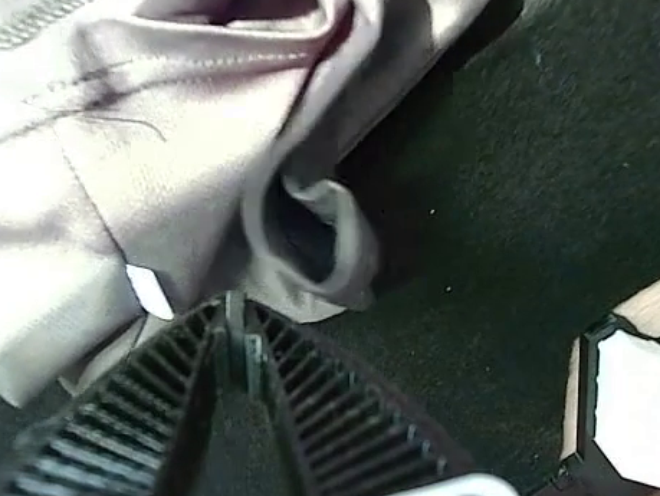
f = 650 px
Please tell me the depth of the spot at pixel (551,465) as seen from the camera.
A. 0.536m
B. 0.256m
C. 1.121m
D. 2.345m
B

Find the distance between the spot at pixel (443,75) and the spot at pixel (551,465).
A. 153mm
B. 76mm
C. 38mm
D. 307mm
A

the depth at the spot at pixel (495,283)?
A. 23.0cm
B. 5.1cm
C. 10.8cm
A

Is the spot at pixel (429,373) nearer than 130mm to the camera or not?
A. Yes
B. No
B

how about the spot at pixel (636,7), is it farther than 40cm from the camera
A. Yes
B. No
B

